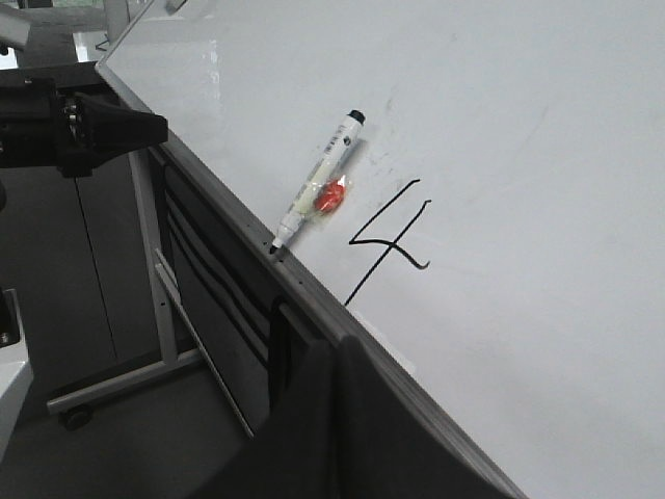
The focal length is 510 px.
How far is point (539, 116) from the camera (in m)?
0.329
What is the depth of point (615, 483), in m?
0.226
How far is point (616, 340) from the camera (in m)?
0.250
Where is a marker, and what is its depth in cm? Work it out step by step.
Location: (343, 140)
Edges: (272, 253), (360, 113)
Size in pixels = sqrt((360 - 272)**2 + (253 - 113)**2) = 165 px
Actual size ~ 13.1 cm
Depth = focal length * actual size / size in pixels = 510 * 13.1 / 165 = 40.5 cm
